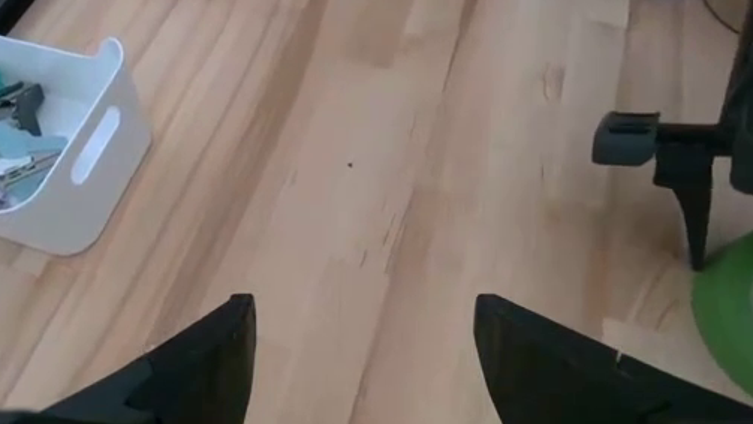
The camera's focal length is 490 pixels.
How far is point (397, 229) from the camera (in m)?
0.34
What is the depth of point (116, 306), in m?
0.32
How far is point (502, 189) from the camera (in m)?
0.35
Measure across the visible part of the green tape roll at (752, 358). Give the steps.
Actual size ≈ 9.7 cm
Opposite edges: (740, 239), (750, 393)
Size in pixels = √((750 − 740)² + (393 − 239)²) = 154 px
